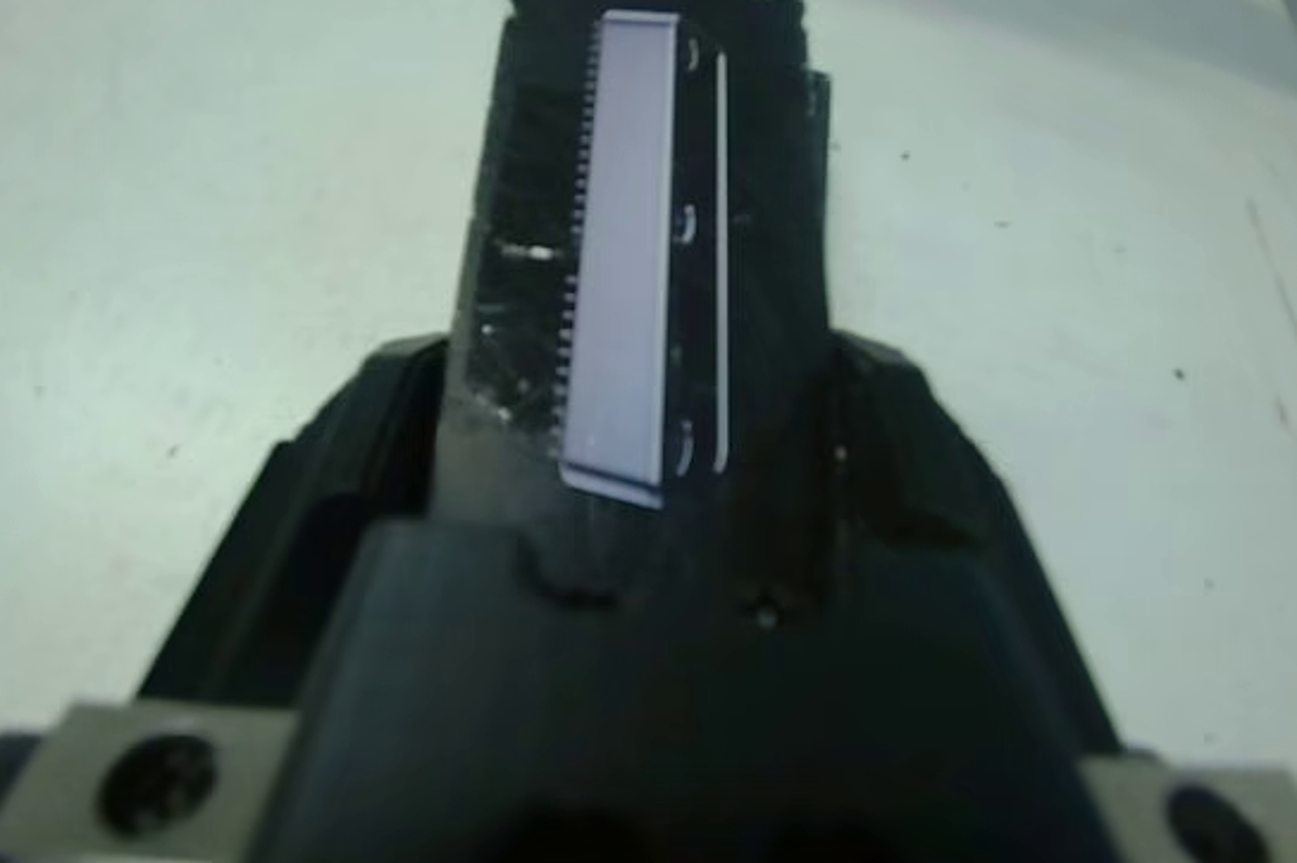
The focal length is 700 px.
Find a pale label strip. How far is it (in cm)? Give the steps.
Position in the image: (630, 251)
Endpoints: (580, 256), (668, 259)
Size in pixels = √((668 − 580)² + (259 − 256)²) = 88 px
Physical size ≈ 1.4 cm
Depth = focal length × physical size ÷ size in pixels = 700 × 1.4 ÷ 88 = 11.1 cm
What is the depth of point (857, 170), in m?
0.188
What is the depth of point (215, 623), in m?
0.065
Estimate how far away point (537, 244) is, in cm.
10.8
